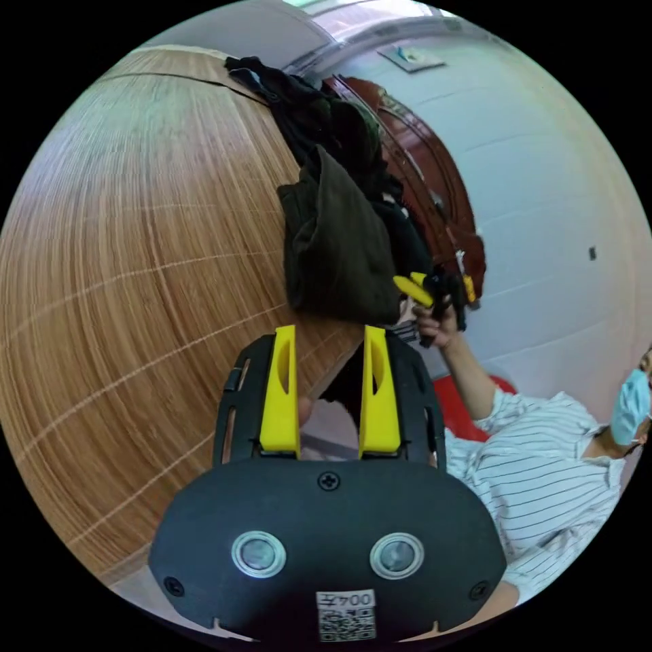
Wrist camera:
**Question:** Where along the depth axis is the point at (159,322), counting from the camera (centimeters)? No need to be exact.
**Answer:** about 14 cm

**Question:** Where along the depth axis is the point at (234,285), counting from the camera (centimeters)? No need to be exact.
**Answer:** about 22 cm

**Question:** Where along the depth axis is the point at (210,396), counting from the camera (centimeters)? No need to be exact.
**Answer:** about 16 cm

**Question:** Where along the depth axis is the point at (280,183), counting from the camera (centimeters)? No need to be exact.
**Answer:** about 35 cm

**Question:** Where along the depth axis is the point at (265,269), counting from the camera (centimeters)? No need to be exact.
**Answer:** about 27 cm

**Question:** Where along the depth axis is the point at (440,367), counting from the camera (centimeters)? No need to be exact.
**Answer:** about 191 cm

